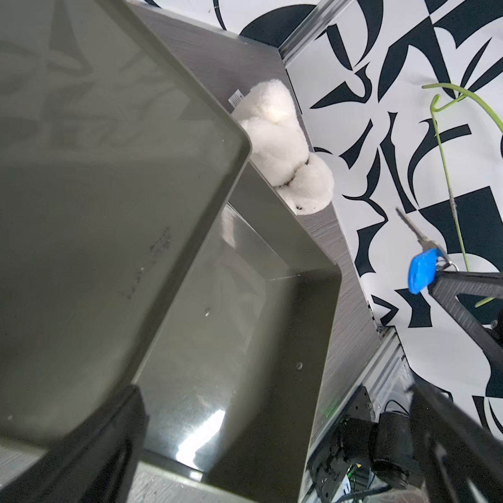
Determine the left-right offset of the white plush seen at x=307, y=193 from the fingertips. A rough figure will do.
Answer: Right 6 cm
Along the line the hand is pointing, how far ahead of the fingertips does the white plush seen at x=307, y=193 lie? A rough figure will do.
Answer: About 39 cm
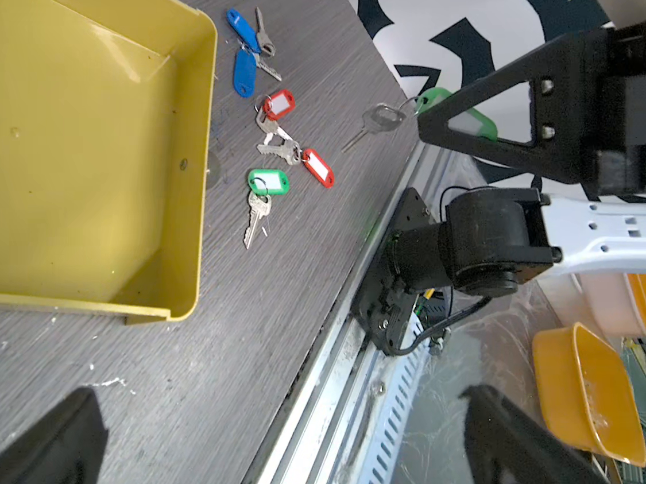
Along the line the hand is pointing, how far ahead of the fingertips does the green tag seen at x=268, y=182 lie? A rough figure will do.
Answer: About 26 cm
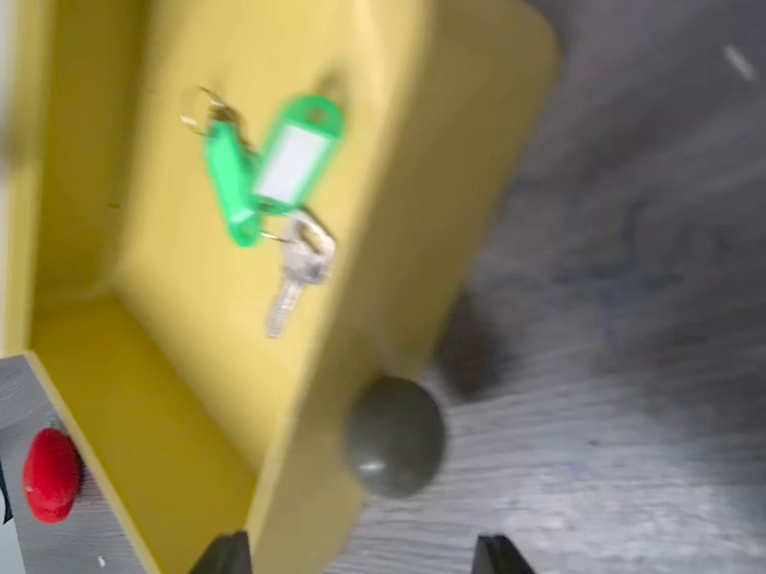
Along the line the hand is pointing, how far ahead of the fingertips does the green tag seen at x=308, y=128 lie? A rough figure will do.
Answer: About 9 cm
